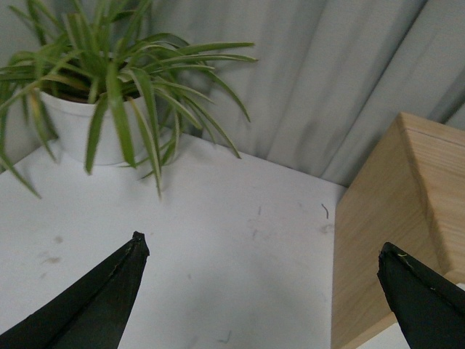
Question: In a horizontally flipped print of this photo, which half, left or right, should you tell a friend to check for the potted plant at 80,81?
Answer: Right.

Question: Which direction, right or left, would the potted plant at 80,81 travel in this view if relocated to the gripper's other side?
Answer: Right.

